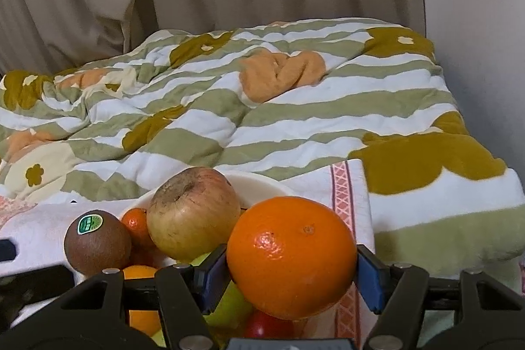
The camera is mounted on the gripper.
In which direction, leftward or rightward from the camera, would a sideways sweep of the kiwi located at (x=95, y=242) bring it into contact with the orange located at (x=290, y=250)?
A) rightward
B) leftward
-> A)
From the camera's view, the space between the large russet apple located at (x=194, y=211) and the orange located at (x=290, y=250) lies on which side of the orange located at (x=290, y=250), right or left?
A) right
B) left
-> B)
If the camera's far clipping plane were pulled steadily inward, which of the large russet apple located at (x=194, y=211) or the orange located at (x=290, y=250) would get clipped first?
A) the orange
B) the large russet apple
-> B)
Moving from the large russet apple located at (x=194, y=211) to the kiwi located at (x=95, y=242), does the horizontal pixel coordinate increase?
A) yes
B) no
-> B)
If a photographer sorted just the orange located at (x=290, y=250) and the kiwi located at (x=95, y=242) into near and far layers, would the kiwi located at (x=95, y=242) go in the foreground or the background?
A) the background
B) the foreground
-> A)
